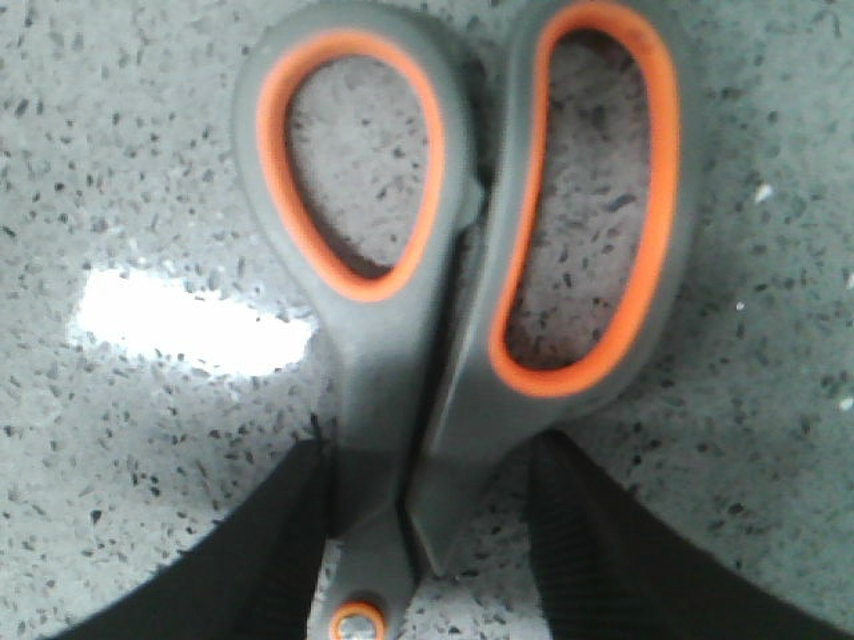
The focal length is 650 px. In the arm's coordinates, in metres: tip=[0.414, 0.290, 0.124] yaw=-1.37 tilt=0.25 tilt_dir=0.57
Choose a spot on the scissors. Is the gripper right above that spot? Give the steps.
Scissors: pixel (388, 362)
Going straight down, the gripper lands at: (435, 483)
Error right in the image ≈ -0.007 m
Error up in the image ≈ 0.023 m
Image right, in the arm's axes = (cos(yaw), sin(yaw)) = (cos(-1.37), sin(-1.37)) = (0.199, -0.980)
Image up, in the arm's axes = (-sin(yaw), cos(yaw)) = (0.980, 0.199)
Move = error right × image right + error up × image up = -0.007 × (0.199, -0.980) + 0.023 × (0.980, 0.199) = (0.021, 0.011) m
Target = tip + move = (0.414, 0.290) + (0.021, 0.011) = (0.435, 0.301) m
Length of the move = √(0.021² + 0.011²) = 0.024 m
Lined up (within 0.02 m)? 0.024 ≥ 0.02, so no
